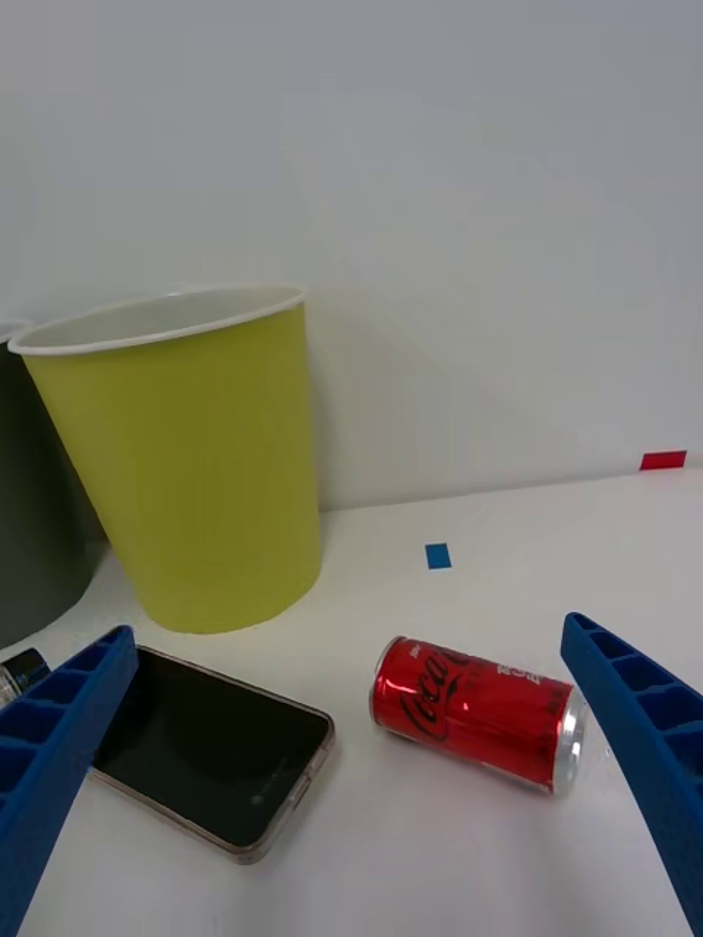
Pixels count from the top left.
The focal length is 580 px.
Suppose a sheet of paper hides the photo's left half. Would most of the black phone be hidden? yes
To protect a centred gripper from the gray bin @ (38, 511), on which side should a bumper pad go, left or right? left
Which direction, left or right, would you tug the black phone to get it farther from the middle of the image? left
